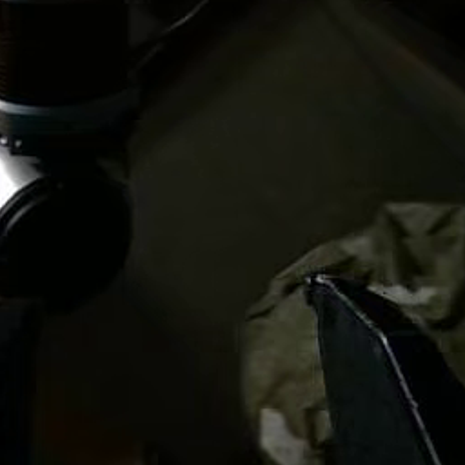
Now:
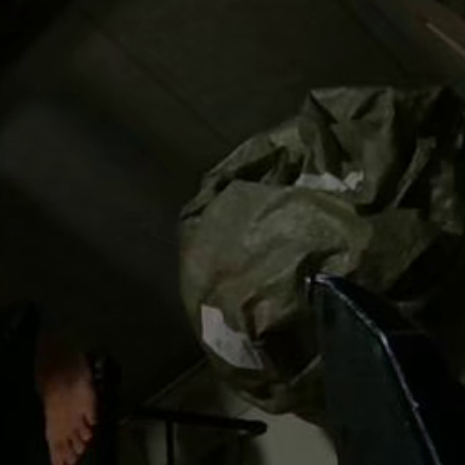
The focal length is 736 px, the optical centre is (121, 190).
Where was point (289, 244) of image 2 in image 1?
hidden
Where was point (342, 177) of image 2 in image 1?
[414, 290]
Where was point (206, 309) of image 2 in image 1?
[266, 412]
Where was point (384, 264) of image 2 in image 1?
hidden
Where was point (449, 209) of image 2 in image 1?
out of view
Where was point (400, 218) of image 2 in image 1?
out of view
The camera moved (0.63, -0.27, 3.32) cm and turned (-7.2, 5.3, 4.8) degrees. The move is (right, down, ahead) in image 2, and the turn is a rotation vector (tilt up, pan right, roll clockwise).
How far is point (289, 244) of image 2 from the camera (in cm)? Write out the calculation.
Match in image 1: hidden, so can't triangulate
Depth by eye ≈ 92.1 cm
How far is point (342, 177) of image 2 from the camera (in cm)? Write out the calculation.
Match in image 1: (414, 290)
Lens distortion: small
With the camera's turn undone = (414, 290) rotated by (7.2, -5.3, -4.8) degrees = (339, 174)
Parallax in x = 339 − 342 = -3 px, too small to triangulate
Depth by eye ≈ 95.9 cm
